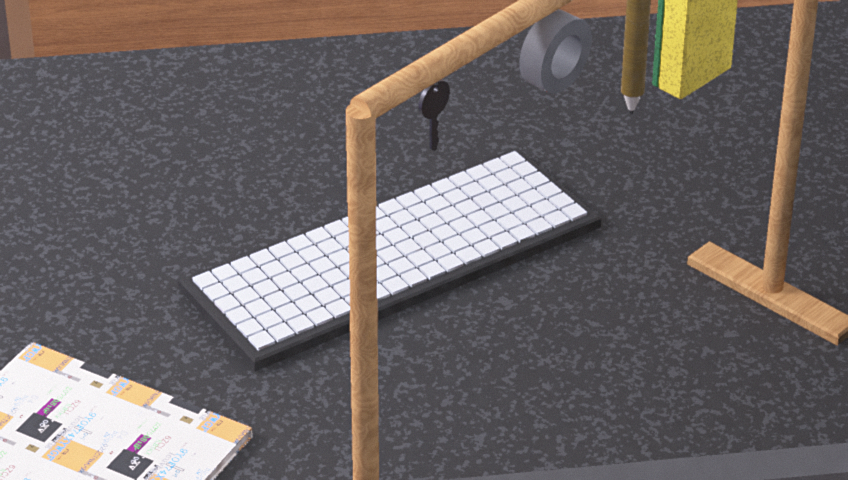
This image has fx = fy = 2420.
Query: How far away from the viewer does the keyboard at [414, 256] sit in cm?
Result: about 211 cm
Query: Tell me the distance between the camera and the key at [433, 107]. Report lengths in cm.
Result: about 159 cm
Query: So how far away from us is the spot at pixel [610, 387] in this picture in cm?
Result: about 200 cm
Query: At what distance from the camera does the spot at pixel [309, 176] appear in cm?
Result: about 223 cm
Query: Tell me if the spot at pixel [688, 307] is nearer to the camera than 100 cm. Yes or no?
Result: no
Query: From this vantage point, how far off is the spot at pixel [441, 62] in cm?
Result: about 156 cm
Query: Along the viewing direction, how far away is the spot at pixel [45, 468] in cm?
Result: about 190 cm
